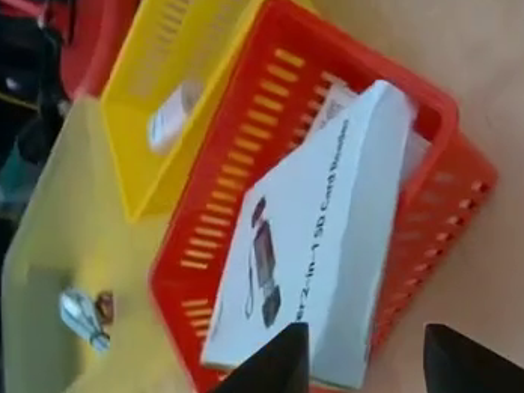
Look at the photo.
Q1. the depth at the slotted red basket at pixel <297, 56>? (in cm)
A1. 20.0 cm

Q2. the depth at the yellow basket at pixel <193, 15>? (in cm)
A2. 29.4 cm

Q3. Horizontal alignment with the slotted red basket at pixel <297, 56> requires moving which way, left or right?
A3. left

Q4. wrist camera vertical offset from the gripper axis to the yellow basket at pixel <193, 15>
(in cm)
A4. up 9.4 cm

Q5. For the yellow basket at pixel <193, 15>, what's the left/right correction for the gripper? (in cm)
A5. left 8.0 cm

